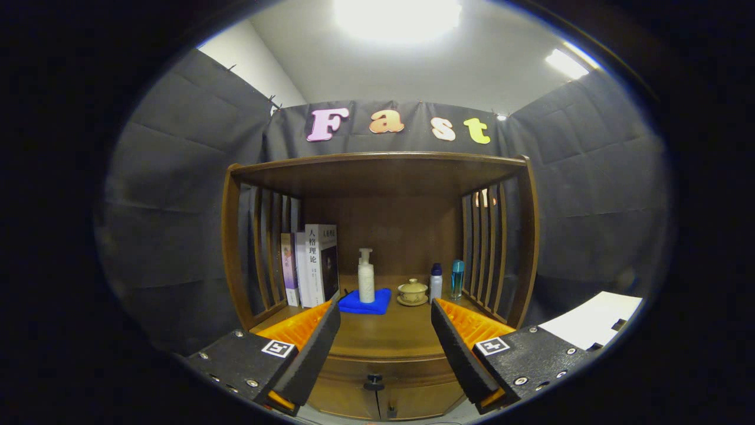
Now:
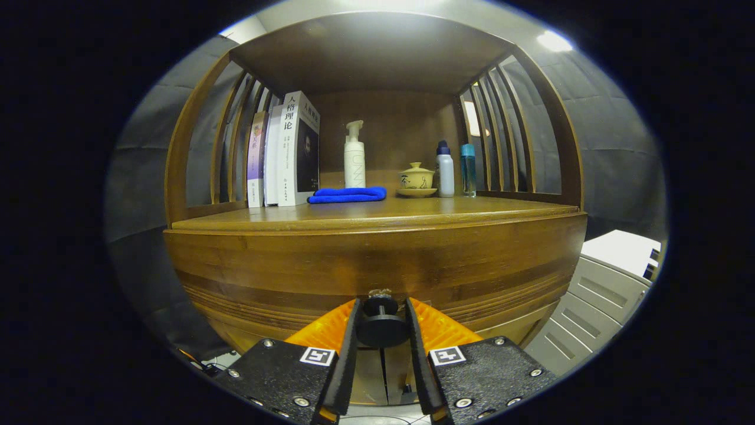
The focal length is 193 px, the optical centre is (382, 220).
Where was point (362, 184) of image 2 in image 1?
[371, 298]
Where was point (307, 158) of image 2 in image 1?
[329, 274]
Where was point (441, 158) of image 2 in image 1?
[433, 279]
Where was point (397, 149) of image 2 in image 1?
[402, 257]
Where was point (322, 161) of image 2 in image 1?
[341, 266]
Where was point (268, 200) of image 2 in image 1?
[304, 305]
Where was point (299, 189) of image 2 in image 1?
[326, 299]
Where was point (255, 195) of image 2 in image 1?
[293, 299]
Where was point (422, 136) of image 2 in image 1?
[424, 245]
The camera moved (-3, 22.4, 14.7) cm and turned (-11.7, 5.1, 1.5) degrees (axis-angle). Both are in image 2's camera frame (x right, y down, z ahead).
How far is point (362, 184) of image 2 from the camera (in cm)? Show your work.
Match in image 1: (371, 298)
Lens distortion: too large to triangulate
Depth ~ 39.0 cm
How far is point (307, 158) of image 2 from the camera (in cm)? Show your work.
Match in image 1: (329, 274)
Lens distortion: too large to triangulate
Depth ~ 37.0 cm
